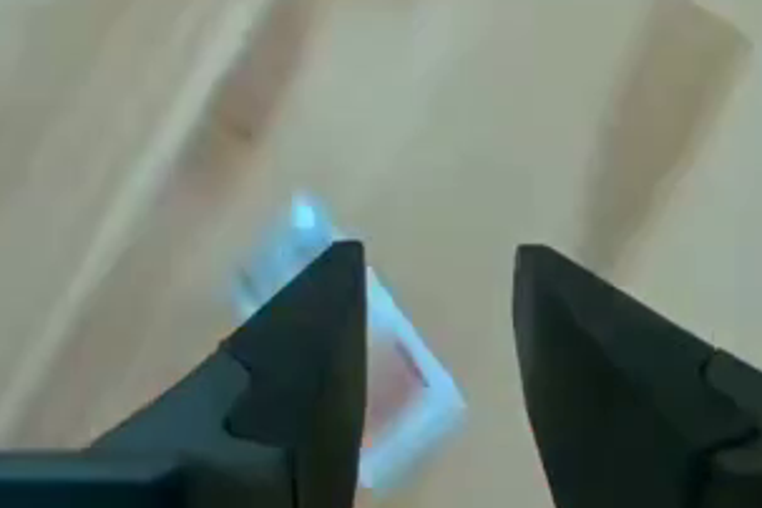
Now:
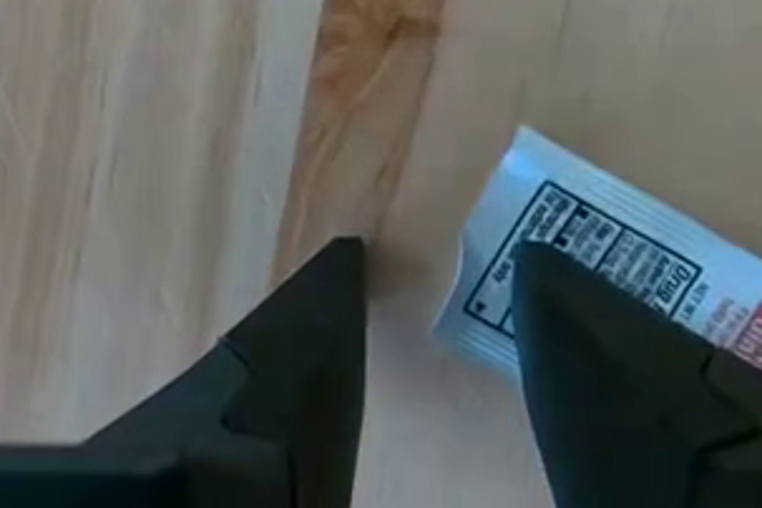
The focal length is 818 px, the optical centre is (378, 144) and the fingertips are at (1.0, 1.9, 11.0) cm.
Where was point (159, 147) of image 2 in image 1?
[87, 159]
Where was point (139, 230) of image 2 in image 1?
[57, 200]
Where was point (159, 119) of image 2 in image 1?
[93, 145]
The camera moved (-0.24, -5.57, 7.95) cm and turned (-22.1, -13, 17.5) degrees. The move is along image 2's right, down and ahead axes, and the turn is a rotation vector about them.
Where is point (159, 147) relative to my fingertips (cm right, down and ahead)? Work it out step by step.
Match in image 1: (87, 159)
Lens distortion: small
With the camera's turn undone = (87, 159) rotated by (22.1, 13, -17.5) degrees = (243, -97)
Parallax in y = -97 − 147 = -244 px
Pixels from centre = -97 − 144 = -241 px
Depth = (focal length × move down − pixels from centre × move ahead) / parallax = (818 × (-5.57) − (-241) × 7.95) / (-244) = (-4556.26 − (-1915.95)) / (-244) = -2640.31 / (-244) = 10.8 cm
Right of the camera = (x − centre x) × depth / focal length = (159 − 378) × 10.8 / 818 = -2.9 cm
Down from the camera = (y − centre y) × depth / focal length = (147 − 144) × 10.8 / 818 = 0.0 cm
Offset = (right, down, depth) − fingertips = (-2.9, 0.0, 10.8) − (1.0, 1.9, 11.0) = (-3.9, -1.9, -0.2) cm
Between the fingers? no
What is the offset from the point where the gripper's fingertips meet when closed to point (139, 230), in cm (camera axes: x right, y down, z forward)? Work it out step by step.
Match in image 1: (57, 200)
Lens distortion: small
With the camera's turn undone = (57, 200) rotated by (22.1, 13, -17.5) degrees = (233, -49)
Parallax in y = -49 − 230 = -279 px
Pixels from centre = -49 − 144 = -193 px
Depth = (focal length × move down − pixels from centre × move ahead) / parallax = (818 × (-5.57) − (-193) × 7.95) / (-279) = (-4556.26 − (-1534.35)) / (-279) = -3021.91 / (-279) = 10.8 cm
Right of the camera = (x − centre x) × depth / focal length = (139 − 378) × 10.8 / 818 = -3.2 cm
Down from the camera = (y − centre y) × depth / focal length = (230 − 144) × 10.8 / 818 = 1.1 cm
Offset = (right, down, depth) − fingertips = (-3.2, 1.1, 10.8) − (1.0, 1.9, 11.0) = (-4.2, -0.8, -0.2) cm
Between the fingers? maybe
